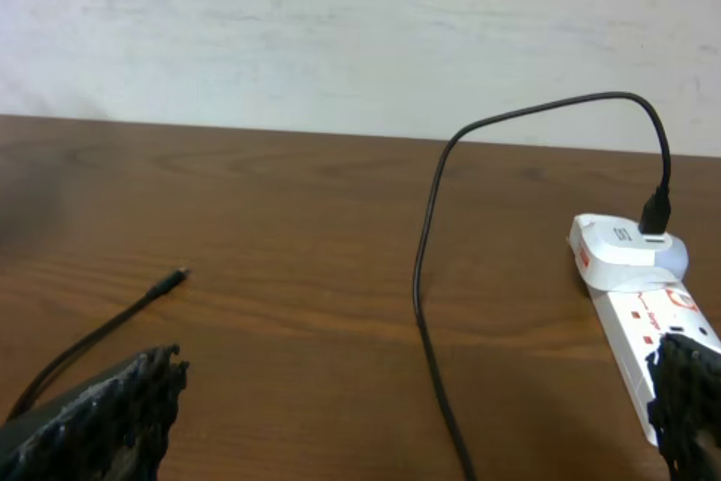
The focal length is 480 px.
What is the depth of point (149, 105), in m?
0.617
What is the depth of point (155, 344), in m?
0.315
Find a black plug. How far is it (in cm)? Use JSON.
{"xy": [653, 220], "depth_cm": 34.7}
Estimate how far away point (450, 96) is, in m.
0.579
